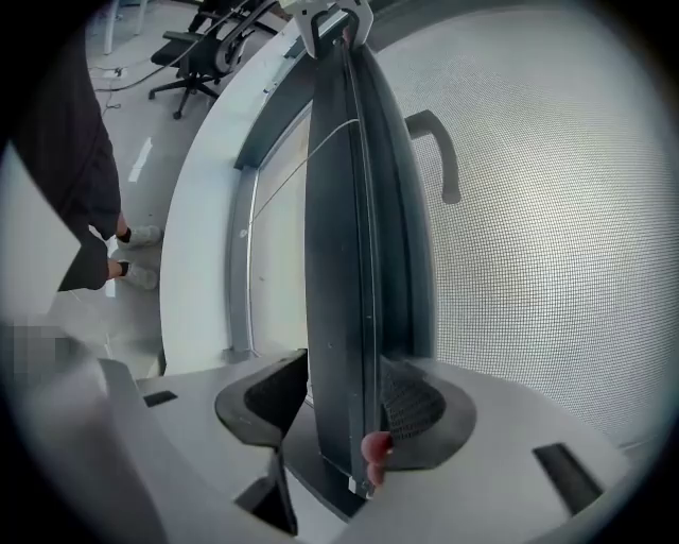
depth at the point at (x=303, y=126): 0.452 meters.
dist the point at (x=386, y=303) to the point at (x=265, y=242): 0.559 meters.
sensor-to-point at (x=220, y=202) distance: 0.598 meters.
depth of the point at (x=386, y=303): 0.112 meters.
